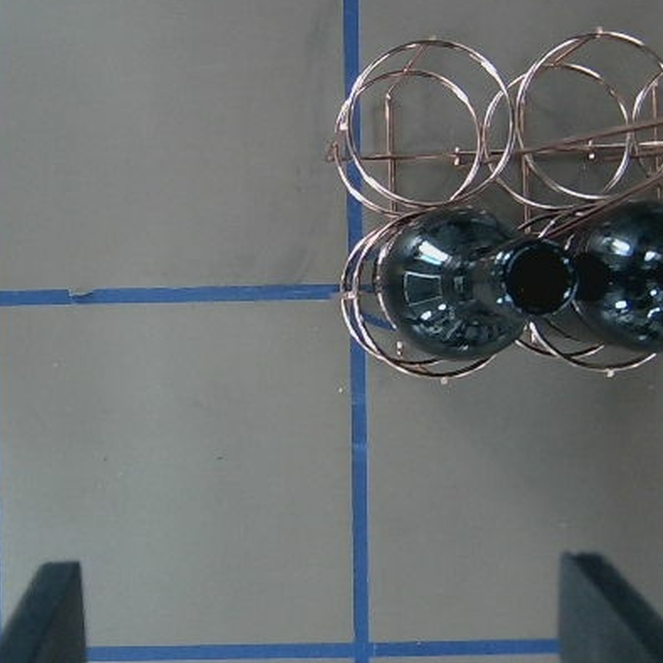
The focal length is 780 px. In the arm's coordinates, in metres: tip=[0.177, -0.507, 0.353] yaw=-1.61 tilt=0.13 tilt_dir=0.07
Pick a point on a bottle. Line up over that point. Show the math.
Bottle: pixel (465, 281)
Where the gripper would land: (286, 396)
Error right in the image ≈ 0.069 m
Error up in the image ≈ 0.066 m
Image right, in the arm's axes = (cos(yaw), sin(yaw)) = (cos(-1.61), sin(-1.61)) = (-0.039, -0.999)
Image up, in the arm's axes = (-sin(yaw), cos(yaw)) = (0.999, -0.039)
Move = error right · image right + error up · image up = 0.069 · (-0.039, -0.999) + 0.066 · (0.999, -0.039) = (0.063, -0.072) m
New position = tip + move = (0.177, -0.507) + (0.063, -0.072) = (0.240, -0.579) m
Distance to move = √(0.063² + (-0.072)²) = 0.096 m
Lined up already (within 0.02 m)? 0.096 ≥ 0.02, so no
